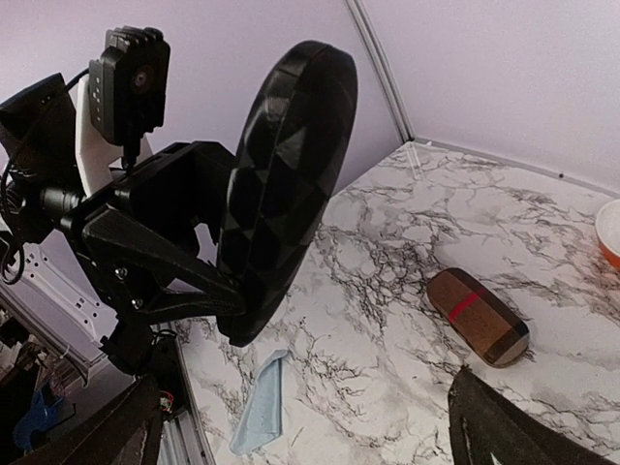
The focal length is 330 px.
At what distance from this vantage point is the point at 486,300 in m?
0.343

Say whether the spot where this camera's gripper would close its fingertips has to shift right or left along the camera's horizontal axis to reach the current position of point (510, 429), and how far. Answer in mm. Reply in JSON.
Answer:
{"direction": "right", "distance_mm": 48}

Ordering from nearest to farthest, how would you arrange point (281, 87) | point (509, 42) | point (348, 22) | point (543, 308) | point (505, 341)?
point (281, 87) → point (505, 341) → point (543, 308) → point (509, 42) → point (348, 22)

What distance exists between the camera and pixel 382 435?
31.6 centimetres

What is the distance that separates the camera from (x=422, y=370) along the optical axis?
14.08 inches

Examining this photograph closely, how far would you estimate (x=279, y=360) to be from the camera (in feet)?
1.532

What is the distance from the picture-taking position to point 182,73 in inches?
22.83

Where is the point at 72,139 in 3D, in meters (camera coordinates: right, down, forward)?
(-0.155, -0.061, 0.183)

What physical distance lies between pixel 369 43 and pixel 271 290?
0.783m

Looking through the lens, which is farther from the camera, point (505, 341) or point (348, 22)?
point (348, 22)

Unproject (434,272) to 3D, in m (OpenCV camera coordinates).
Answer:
(0.194, 0.062, 0.463)

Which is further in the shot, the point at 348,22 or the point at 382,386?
the point at 348,22

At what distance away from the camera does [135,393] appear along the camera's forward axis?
3.06 inches

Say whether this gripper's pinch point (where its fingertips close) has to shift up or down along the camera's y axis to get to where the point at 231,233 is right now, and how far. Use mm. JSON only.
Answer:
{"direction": "up", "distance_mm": 50}

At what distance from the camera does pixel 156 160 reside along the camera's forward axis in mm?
183

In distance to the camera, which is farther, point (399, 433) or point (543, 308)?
point (543, 308)

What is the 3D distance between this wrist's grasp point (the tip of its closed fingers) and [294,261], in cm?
5.4

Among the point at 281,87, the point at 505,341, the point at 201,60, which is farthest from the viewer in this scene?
the point at 201,60

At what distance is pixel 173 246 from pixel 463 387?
0.122 metres

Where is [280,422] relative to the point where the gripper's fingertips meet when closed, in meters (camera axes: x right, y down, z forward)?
(-0.029, 0.197, 0.289)

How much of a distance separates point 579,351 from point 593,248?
6.45 inches

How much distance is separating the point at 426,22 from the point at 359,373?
2.124ft

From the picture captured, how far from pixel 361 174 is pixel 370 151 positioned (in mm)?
65

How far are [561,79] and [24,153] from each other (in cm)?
66.4

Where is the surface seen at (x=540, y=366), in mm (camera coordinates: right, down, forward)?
(262, 150, 283)

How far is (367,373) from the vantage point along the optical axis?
39.0 centimetres

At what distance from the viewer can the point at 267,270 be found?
4.78 inches
